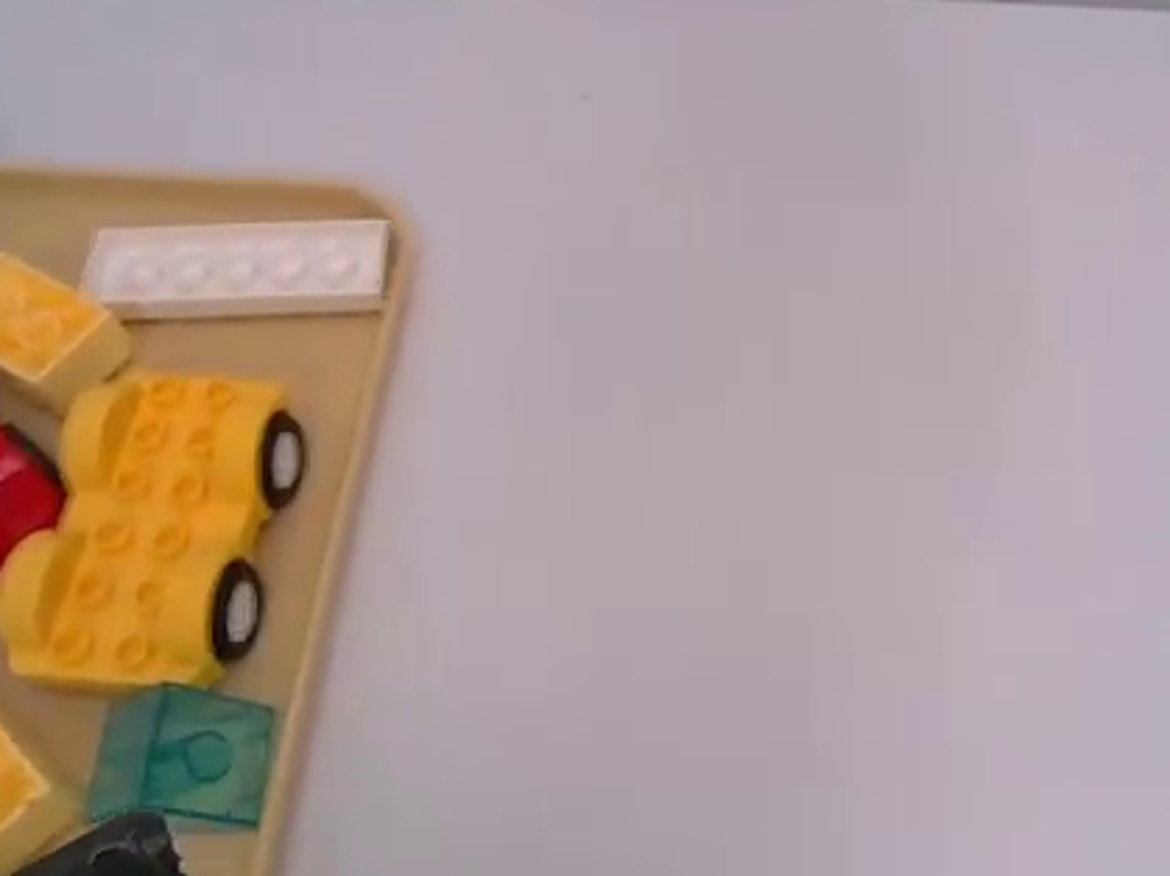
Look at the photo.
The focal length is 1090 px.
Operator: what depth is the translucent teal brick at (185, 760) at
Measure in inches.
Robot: Depth: 10.7 inches.
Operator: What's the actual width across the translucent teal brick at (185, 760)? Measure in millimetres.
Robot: roughly 42 millimetres
